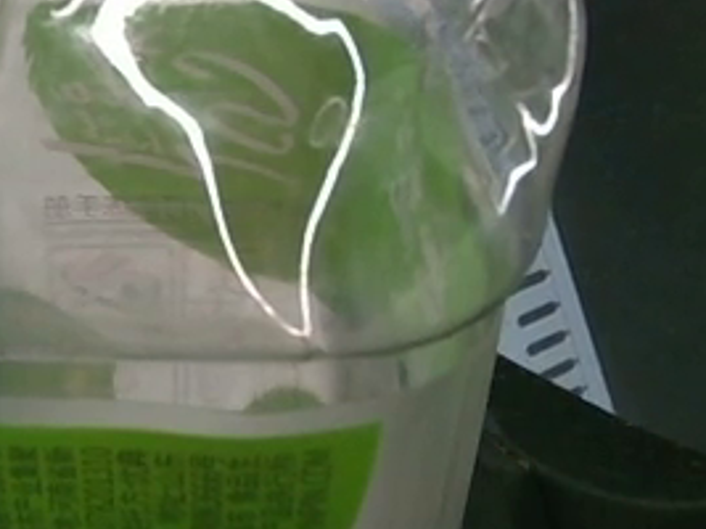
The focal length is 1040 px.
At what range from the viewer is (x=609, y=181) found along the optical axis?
0.413 m

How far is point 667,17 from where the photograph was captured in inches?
16.78

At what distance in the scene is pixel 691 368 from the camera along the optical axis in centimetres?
43.2

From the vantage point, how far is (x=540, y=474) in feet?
0.251
